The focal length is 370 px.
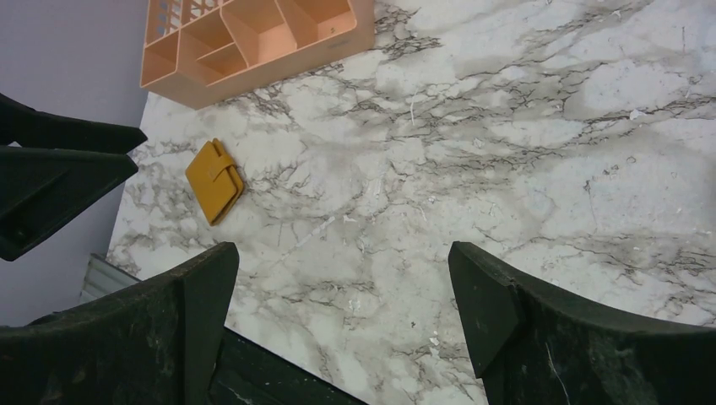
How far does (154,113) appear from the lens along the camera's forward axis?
2.100 ft

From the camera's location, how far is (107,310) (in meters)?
0.079

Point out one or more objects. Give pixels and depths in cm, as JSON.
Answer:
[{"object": "wallet", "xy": [215, 181], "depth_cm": 50.4}]

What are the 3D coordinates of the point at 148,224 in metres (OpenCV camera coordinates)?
(-0.352, 0.033, 0.602)

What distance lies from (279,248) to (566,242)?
310 mm

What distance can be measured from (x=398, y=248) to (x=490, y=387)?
10.42 inches

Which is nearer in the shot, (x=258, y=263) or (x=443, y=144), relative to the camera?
(x=443, y=144)

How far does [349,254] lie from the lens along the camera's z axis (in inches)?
15.75

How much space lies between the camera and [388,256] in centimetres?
37.6

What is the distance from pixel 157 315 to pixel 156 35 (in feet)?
1.869

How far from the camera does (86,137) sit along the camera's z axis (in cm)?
29.8

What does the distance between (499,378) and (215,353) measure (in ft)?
0.304

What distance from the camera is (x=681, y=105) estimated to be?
27.3 cm

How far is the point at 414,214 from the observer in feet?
1.212

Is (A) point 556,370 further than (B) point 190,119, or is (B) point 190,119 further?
(B) point 190,119

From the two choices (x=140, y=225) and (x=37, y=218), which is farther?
(x=140, y=225)

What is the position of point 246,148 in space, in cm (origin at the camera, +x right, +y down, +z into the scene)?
(-15.9, -7.9, 50.9)

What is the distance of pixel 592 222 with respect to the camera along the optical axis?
291 mm
